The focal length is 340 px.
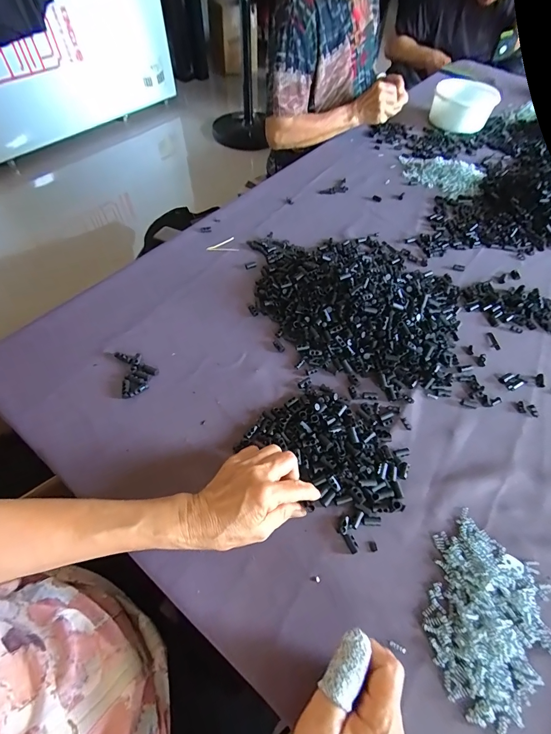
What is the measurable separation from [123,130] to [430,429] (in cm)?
280.1

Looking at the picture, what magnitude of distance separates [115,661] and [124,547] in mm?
97

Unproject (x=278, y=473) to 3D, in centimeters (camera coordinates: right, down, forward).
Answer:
(0.3, 10.4, 33.5)

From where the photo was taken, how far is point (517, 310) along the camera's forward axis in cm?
54.2

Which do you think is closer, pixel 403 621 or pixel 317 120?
pixel 403 621

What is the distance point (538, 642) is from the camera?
303 millimetres

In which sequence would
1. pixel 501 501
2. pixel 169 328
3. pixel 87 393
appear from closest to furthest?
pixel 501 501
pixel 87 393
pixel 169 328

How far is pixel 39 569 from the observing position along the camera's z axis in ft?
0.95

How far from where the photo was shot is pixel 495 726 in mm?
273

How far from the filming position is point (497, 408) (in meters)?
0.44

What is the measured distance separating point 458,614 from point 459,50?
7.520 ft

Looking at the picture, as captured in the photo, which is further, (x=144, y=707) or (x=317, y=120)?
(x=317, y=120)

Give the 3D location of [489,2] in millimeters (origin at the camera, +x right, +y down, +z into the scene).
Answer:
(907, -1544, 1446)

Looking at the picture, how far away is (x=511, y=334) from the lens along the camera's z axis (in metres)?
0.52

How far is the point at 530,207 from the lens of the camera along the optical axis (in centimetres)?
68.8

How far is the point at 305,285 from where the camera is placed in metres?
0.51

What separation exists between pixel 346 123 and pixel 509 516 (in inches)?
37.11

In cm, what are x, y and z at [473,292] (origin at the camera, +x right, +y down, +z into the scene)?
(32.8, -12.3, 56.5)

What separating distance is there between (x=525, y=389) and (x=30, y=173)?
2.82 metres

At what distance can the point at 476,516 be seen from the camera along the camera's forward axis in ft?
1.20

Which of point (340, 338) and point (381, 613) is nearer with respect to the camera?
point (381, 613)

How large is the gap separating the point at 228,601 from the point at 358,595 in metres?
0.12

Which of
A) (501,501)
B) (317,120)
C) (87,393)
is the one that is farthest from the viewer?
(317,120)
